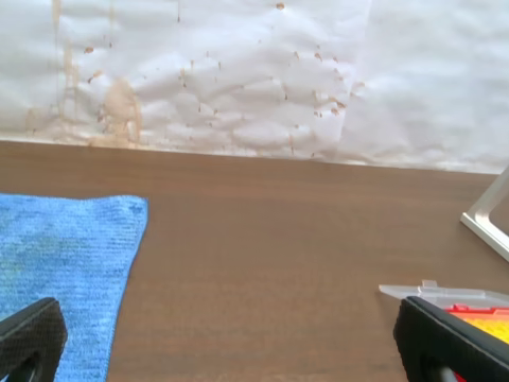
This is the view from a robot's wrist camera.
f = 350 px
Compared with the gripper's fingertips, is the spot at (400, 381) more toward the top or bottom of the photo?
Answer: bottom
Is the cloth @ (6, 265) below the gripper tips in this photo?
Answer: no
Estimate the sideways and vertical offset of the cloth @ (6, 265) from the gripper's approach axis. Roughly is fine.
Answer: left 0.22 m, down 0.14 m
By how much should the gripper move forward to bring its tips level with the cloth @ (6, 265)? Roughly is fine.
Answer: approx. 0.18 m
